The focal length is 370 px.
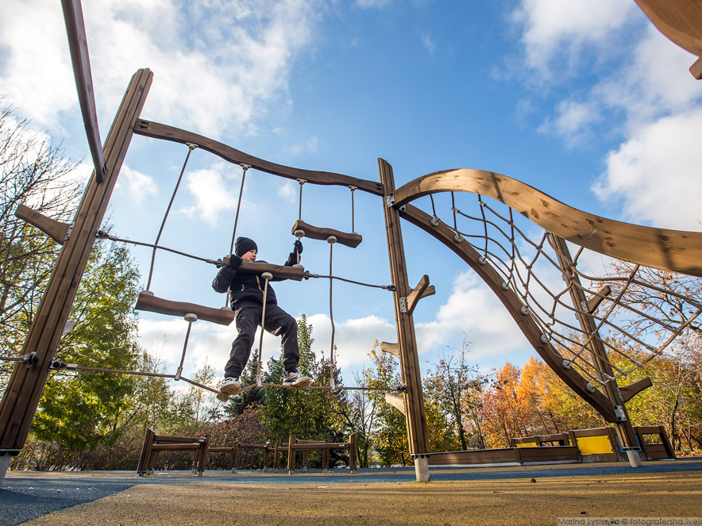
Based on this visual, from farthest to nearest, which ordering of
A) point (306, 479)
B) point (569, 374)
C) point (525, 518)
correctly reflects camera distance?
1. point (306, 479)
2. point (569, 374)
3. point (525, 518)

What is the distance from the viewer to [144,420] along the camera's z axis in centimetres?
1585

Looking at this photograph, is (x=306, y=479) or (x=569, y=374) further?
(x=306, y=479)

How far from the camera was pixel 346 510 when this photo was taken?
1.41 m

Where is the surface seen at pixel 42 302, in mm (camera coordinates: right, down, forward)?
(-1967, 253, 2374)

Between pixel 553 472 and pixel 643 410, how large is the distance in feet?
37.5

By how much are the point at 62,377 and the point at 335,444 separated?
9629 mm

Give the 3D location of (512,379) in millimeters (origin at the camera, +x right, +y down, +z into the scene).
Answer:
(10596, 7644, 24320)

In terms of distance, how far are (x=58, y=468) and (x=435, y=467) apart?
43.2 feet

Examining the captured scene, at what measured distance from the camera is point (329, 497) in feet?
6.15

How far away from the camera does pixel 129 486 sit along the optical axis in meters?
2.80

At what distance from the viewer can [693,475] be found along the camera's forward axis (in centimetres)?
234

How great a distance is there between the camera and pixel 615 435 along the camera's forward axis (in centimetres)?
450

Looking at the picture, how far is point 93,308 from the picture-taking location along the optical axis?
1090 centimetres

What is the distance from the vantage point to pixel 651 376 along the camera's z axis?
11.1 m

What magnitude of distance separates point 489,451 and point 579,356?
436 centimetres

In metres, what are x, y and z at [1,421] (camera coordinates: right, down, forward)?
(-1.93, 0.88, 2.06)

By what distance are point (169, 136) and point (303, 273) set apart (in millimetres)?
1776

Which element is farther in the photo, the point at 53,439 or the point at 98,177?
the point at 53,439

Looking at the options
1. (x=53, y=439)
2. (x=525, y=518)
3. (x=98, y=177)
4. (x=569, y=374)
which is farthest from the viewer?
(x=53, y=439)

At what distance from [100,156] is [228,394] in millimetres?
1871

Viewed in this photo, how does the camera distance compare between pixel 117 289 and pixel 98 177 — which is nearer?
pixel 98 177

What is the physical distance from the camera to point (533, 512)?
1226 mm
